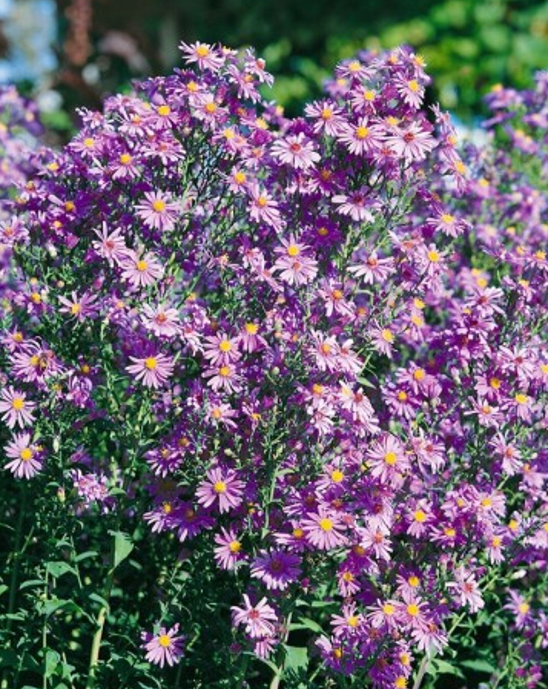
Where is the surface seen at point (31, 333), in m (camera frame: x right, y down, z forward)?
(-0.53, -0.02, 2.72)

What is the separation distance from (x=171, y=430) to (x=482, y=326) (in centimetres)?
68

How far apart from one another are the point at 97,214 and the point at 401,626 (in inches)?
41.4

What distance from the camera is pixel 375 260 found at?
253cm

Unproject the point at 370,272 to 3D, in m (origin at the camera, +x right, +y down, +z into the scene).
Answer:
(0.20, -0.15, 2.53)

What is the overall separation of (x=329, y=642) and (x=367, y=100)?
3.59 feet

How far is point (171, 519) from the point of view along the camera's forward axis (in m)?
2.45

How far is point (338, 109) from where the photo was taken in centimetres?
264

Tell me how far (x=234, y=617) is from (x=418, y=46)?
18.7 feet

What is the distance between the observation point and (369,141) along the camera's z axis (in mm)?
2490

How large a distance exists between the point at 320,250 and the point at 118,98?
544mm

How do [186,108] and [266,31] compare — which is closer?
[186,108]

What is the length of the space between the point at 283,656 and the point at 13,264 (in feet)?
4.78

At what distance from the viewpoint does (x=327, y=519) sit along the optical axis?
2339mm

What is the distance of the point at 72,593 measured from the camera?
2548mm

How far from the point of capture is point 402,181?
257cm

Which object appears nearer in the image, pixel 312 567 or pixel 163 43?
pixel 312 567

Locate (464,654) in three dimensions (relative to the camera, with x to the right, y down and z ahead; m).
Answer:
(0.46, 0.75, 2.99)

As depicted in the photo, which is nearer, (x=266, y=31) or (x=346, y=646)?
(x=346, y=646)

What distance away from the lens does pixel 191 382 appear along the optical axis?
261cm

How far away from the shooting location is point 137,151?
2535mm
